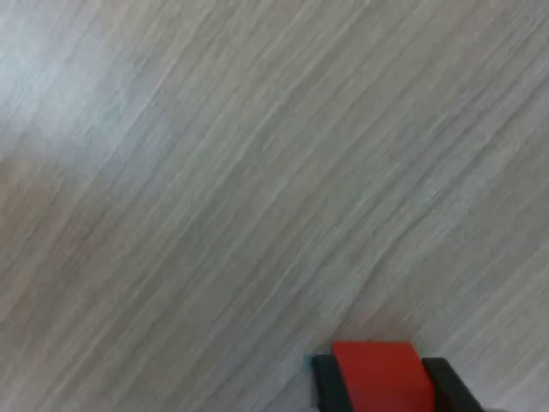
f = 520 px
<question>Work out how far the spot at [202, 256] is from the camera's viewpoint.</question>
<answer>6.3 inches</answer>
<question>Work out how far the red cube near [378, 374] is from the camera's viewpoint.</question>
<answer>5.9 inches</answer>
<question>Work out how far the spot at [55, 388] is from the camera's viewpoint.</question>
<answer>6.7 inches</answer>
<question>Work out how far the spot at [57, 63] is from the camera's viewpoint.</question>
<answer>5.7 inches</answer>
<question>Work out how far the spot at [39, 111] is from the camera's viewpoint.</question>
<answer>5.8 inches</answer>
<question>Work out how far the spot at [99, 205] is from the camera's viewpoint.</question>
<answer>6.1 inches</answer>
